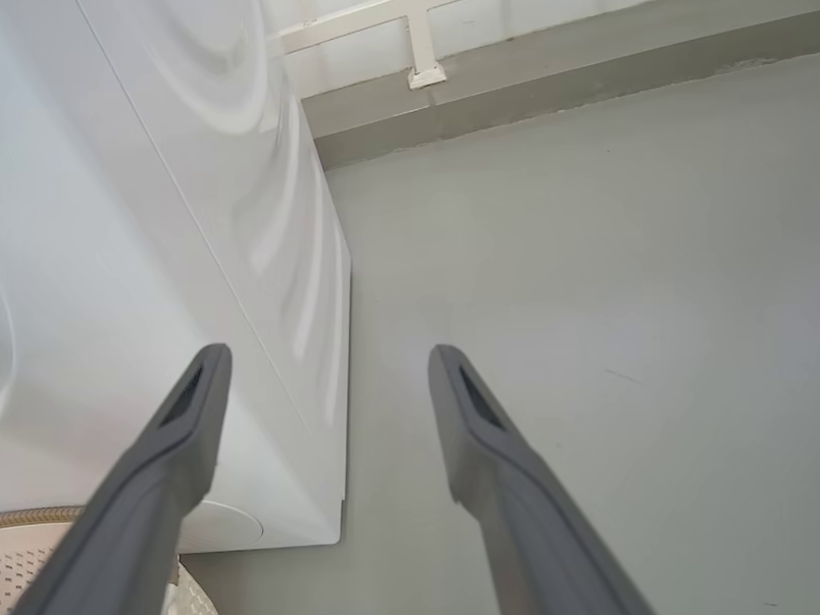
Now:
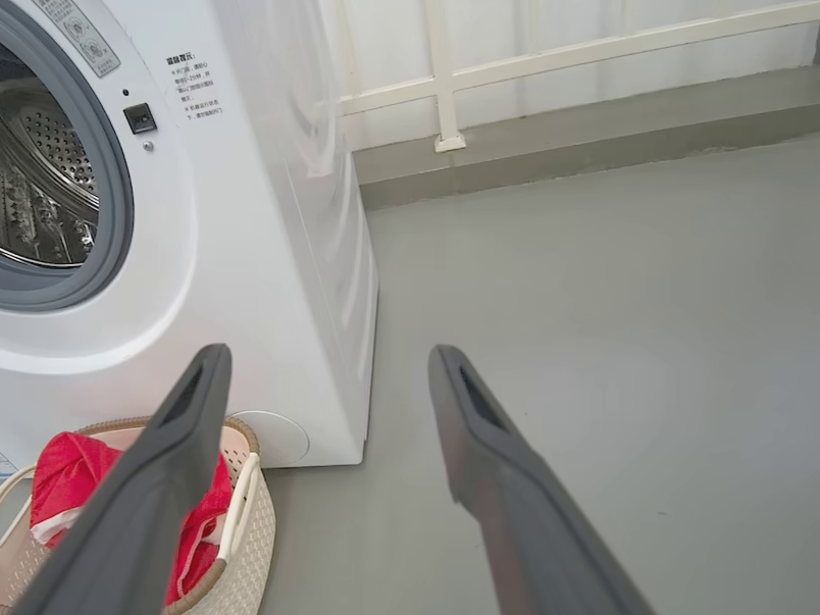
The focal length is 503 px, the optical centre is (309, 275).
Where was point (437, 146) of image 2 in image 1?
[411, 81]
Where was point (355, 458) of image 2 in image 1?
[329, 536]
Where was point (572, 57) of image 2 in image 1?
out of view
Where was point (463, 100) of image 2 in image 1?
[439, 21]
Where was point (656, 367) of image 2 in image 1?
[728, 364]
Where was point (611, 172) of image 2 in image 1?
[623, 98]
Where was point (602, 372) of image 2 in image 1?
[656, 376]
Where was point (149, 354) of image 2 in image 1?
out of view
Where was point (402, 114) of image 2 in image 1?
[365, 46]
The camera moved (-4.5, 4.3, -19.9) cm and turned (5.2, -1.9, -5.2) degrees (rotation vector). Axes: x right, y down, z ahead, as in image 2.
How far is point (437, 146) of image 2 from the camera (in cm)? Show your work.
Same point in image 1: (411, 81)
Lens distortion: small
Corrected for the turn = (411, 81) rotated by (-5.2, 1.9, 5.2) degrees = (440, 141)
Disparity in y = 141 - 146 = -5 px, too small to triangulate
Depth ≈ 123.0 cm
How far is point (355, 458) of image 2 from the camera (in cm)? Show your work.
Same point in image 1: (329, 536)
Lens distortion: small
Corrected for the turn = (329, 536) rotated by (-5.2, 1.9, 5.2) degrees = (320, 599)
Disparity in y = 599 - 458 = 141 px
Pixels from centre = 599 - 275 = 324 px
Depth = (focal length × move down - pixels from centre × move ahead) / disparity = (503 × 4.3 - 324 × (-19.9)) / 141 = (2162.9 - (-6447.6)) / 141 = 8610.5 / 141 = 61.1 cm
